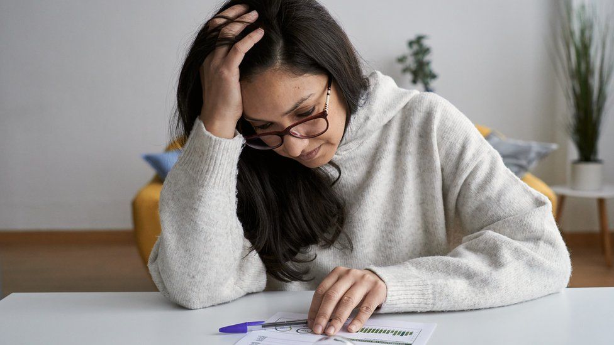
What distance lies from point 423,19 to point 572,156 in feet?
4.35

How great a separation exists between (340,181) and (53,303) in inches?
24.4

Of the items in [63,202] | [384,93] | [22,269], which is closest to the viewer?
[384,93]

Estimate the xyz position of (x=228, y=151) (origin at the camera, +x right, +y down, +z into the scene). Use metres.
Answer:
(-0.14, -0.04, 1.09)

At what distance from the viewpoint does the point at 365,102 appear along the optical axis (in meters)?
1.25

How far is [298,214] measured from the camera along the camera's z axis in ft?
4.12

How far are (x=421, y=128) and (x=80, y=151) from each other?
3644 millimetres

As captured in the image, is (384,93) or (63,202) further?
(63,202)

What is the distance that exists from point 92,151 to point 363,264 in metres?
3.54

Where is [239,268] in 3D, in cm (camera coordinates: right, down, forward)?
(-13, 18, 117)

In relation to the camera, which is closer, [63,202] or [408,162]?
[408,162]

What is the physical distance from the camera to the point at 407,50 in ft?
13.7

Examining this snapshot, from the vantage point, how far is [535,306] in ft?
3.22

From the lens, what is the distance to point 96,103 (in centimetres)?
438

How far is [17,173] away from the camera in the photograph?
4445 millimetres

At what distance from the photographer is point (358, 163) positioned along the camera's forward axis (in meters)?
1.34

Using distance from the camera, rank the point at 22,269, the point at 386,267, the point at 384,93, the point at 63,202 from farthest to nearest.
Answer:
the point at 63,202, the point at 22,269, the point at 384,93, the point at 386,267

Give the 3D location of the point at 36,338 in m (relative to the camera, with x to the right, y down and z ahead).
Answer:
(-0.40, 0.24, 0.90)

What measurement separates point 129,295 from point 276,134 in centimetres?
40

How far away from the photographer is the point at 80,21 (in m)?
4.31

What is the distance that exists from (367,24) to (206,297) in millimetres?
3438

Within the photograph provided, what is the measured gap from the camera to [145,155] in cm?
317
